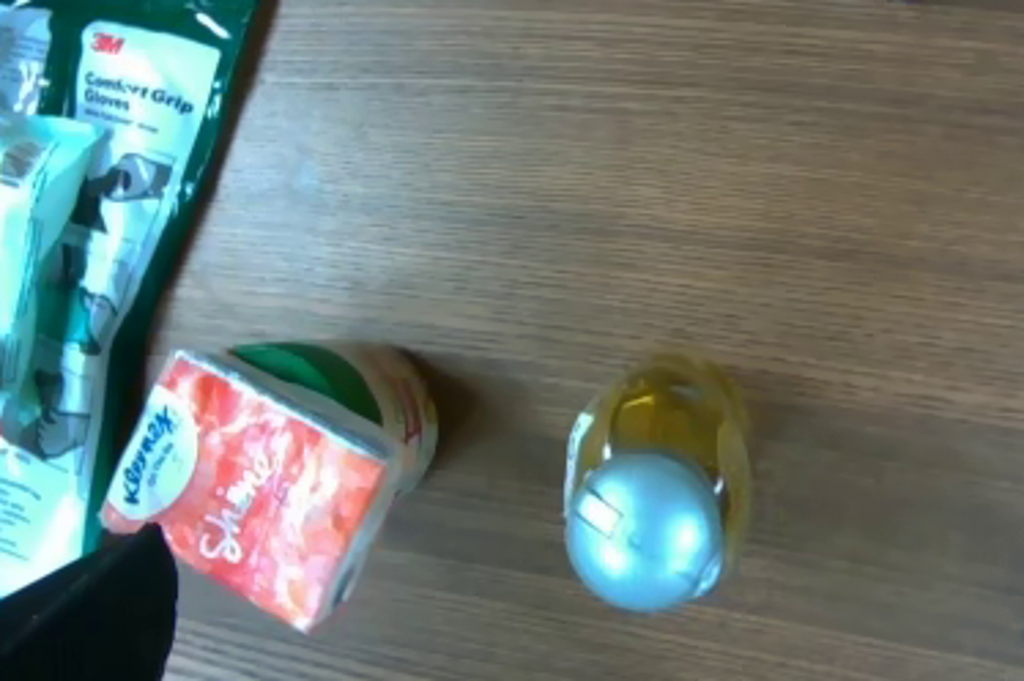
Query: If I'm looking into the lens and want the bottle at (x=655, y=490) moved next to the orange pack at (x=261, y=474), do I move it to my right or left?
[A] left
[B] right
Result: [B]
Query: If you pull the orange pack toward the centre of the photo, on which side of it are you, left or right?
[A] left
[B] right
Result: [B]
